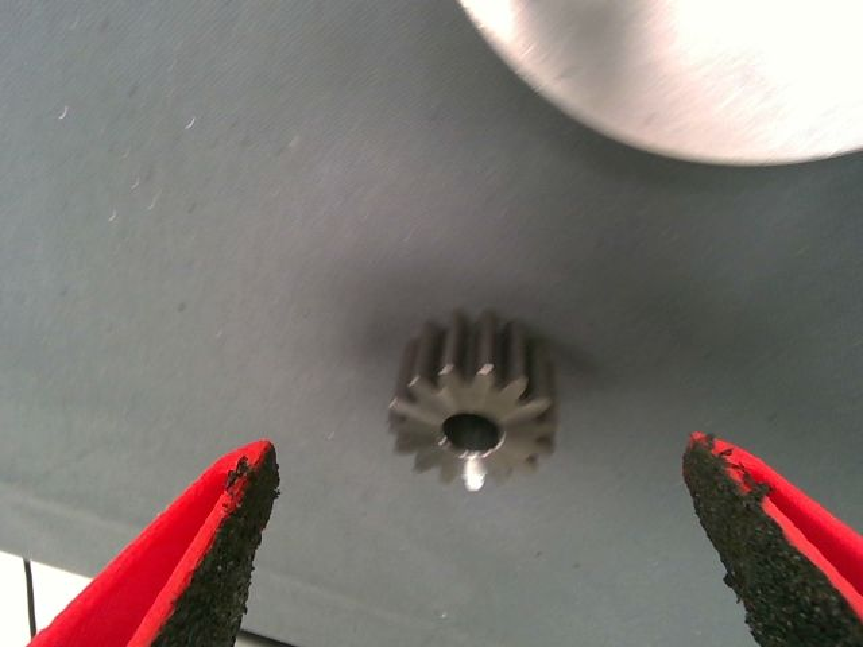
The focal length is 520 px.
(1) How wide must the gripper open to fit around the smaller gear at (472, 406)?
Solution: 3.9 centimetres
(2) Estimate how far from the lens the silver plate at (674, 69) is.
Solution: 9.2 centimetres
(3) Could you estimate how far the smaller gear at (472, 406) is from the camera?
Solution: 12.1 centimetres
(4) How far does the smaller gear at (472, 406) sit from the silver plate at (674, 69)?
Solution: 8.0 centimetres
